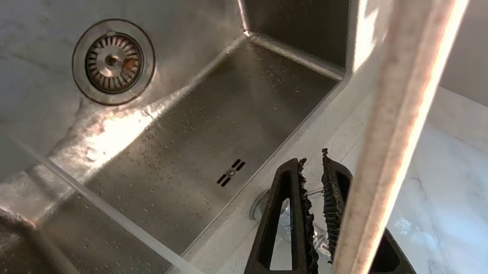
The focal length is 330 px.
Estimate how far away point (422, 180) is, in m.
0.570
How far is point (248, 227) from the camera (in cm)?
51.5
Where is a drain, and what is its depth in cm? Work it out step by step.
Pixel: (113, 53)
Opposite edges: (113, 19), (113, 104)
Size in pixels = 104 - 19 = 85 px
True size: about 11.2 cm
Distance = focal length * true size / size in pixels = 330 * 11.2 / 85 = 43.5 cm
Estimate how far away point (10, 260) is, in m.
0.366
